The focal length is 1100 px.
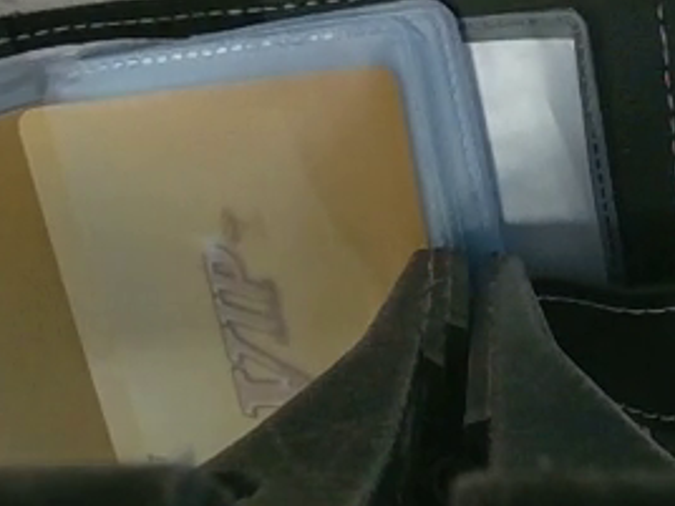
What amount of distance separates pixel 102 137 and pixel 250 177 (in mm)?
23

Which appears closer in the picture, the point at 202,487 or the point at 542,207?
the point at 202,487

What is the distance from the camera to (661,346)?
144 millimetres

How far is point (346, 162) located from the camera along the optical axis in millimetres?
157

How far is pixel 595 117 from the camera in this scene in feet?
0.465

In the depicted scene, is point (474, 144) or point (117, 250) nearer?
point (474, 144)

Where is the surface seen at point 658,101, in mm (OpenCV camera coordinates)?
(42, -20, 137)

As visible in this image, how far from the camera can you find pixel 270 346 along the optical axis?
0.568ft

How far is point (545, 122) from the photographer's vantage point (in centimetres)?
14.5

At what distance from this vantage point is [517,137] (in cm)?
14.7

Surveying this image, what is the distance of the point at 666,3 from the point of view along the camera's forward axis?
0.132 m

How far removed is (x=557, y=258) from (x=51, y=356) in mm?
80

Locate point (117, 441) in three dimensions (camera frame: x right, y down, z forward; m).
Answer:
(-0.034, 0.029, 0.185)

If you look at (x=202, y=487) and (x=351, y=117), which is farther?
(x=351, y=117)

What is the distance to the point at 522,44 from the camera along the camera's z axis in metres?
0.142

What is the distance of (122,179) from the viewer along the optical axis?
168 millimetres

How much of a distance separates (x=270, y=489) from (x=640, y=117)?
0.083 metres

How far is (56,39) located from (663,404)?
4.03 inches

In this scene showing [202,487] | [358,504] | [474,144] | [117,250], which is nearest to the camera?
[202,487]

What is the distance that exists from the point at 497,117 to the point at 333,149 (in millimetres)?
24

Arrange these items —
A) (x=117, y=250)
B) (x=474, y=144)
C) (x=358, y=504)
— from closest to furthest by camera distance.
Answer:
(x=358, y=504) → (x=474, y=144) → (x=117, y=250)

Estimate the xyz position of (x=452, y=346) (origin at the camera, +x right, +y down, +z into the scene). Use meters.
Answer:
(0.012, 0.009, 0.111)
